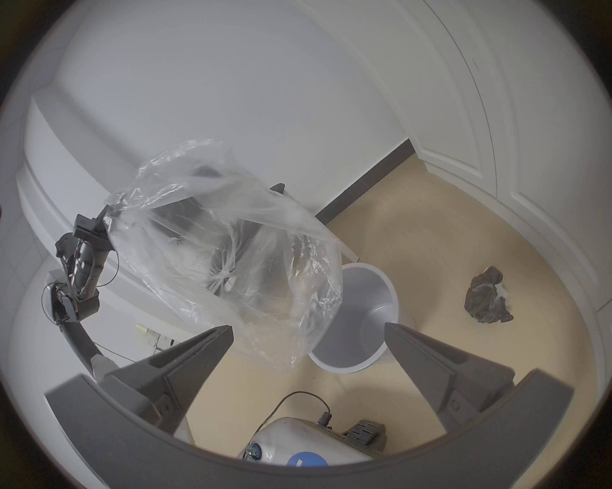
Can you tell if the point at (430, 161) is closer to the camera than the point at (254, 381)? Yes
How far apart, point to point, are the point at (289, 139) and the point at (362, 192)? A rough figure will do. 489 mm
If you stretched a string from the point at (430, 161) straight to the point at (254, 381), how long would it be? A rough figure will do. 1306 mm
